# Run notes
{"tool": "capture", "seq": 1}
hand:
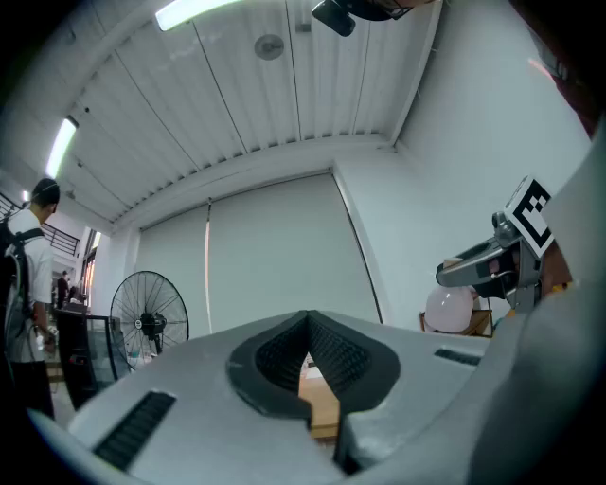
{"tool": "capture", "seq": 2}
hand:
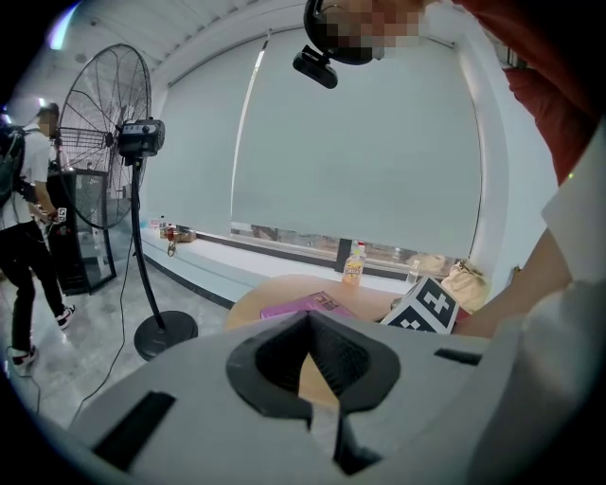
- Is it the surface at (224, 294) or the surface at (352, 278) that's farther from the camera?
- The surface at (224, 294).
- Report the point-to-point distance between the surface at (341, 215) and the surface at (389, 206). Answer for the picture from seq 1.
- 55 centimetres.
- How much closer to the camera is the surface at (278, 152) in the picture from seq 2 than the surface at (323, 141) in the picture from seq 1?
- 84 centimetres.
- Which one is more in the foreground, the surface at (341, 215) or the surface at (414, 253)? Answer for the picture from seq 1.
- The surface at (414, 253).
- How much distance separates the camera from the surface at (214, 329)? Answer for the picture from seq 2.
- 77 centimetres.
